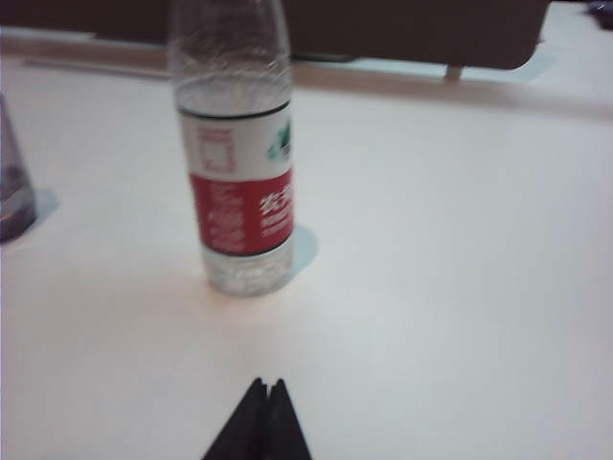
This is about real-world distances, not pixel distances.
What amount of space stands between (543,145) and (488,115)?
0.300ft

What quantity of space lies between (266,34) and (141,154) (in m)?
0.303

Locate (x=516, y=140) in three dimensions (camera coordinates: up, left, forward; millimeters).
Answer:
(100, -233, 498)

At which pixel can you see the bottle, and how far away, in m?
(235, 163), 0.240 m

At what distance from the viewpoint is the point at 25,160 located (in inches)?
18.03

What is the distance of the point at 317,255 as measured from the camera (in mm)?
335

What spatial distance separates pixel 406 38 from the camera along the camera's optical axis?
638 millimetres

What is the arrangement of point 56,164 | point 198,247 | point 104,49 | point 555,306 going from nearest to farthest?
point 555,306 < point 198,247 < point 56,164 < point 104,49

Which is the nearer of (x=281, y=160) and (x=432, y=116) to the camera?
(x=281, y=160)

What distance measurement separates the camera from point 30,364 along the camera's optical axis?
255 mm

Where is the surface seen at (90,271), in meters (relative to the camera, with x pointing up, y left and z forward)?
(-0.031, 0.162, 0.320)

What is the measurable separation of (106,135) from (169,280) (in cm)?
27.6

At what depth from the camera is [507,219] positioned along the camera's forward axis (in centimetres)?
37.3

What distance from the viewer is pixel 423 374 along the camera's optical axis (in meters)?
0.251

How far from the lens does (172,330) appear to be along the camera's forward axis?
276 millimetres

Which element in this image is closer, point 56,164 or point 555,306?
point 555,306

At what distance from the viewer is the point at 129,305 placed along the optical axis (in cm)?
29.4

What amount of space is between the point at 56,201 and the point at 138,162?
3.51 inches
